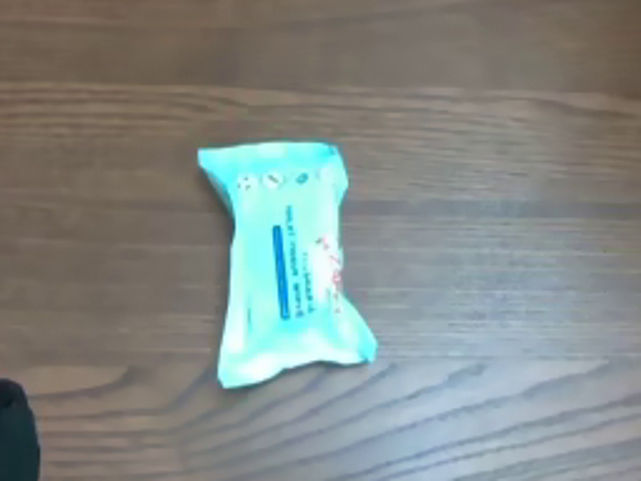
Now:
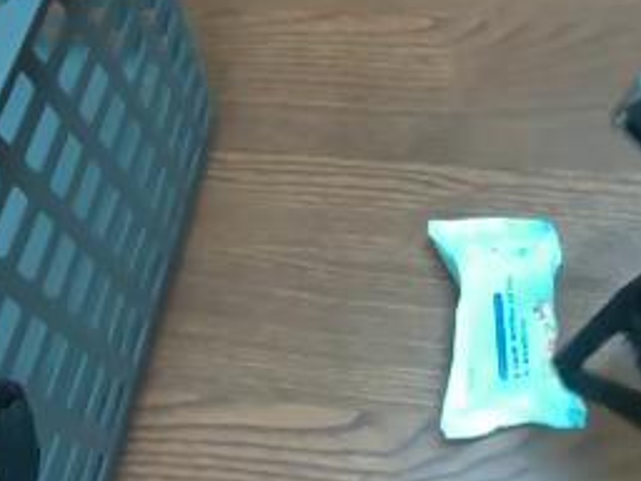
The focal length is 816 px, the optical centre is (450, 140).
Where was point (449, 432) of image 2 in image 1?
[227, 380]
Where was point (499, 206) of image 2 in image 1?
[279, 129]
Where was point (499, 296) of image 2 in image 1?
[278, 229]
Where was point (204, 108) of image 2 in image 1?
out of view
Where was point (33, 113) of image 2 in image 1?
out of view
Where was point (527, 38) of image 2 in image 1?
out of view
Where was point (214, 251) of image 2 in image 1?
out of view
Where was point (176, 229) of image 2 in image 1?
out of view
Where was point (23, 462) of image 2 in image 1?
on the gripper
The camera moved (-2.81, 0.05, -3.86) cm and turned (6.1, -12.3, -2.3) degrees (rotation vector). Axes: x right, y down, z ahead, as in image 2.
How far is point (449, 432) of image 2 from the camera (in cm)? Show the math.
Same point in image 1: (227, 380)
Lens distortion: small
With the camera's turn undone = (227, 380) rotated by (-6.1, 12.3, 2.3) degrees = (392, 462)
Shift in x = 392 - 449 = -57 px
Pixels from centre = 392 - 450 = -58 px
Depth = (focal length * move right - pixels from centre * move ahead) / shift = (816 * (-2.81) - (-58) * (-3.86)) / (-57) = (-2292.96 - 223.88) / (-57) = -2516.84 / (-57) = 44.2 cm
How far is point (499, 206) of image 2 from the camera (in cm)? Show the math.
Same point in image 1: (279, 129)
Lens distortion: small
With the camera's turn undone = (279, 129) rotated by (-6.1, 12.3, 2.3) degrees = (455, 212)
Shift in x = 455 - 499 = -44 px
Pixels from centre = 455 - 450 = 5 px
Depth = (focal length * move right - pixels from centre * move ahead) / shift = (816 * (-2.81) - 5 * (-3.86)) / (-44) = (-2292.96 - (-19.3)) / (-44) = -2273.66 / (-44) = 51.7 cm
